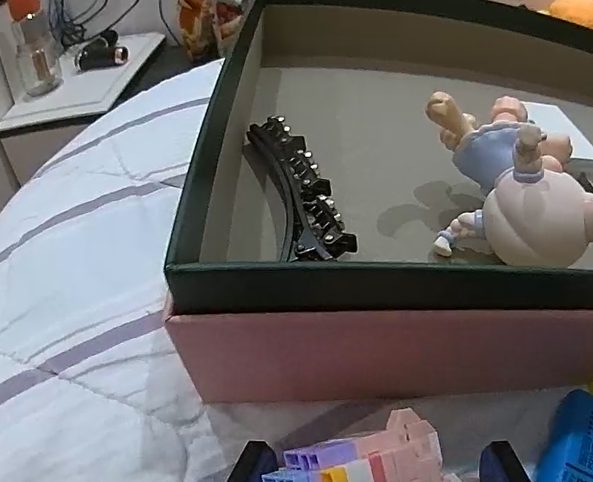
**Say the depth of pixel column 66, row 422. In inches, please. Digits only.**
4.8

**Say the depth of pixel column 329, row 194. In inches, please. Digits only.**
7.0

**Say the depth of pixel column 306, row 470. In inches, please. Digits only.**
3.4

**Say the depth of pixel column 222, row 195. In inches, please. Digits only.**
6.2

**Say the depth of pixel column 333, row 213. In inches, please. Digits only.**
6.3

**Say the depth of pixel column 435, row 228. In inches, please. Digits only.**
7.0

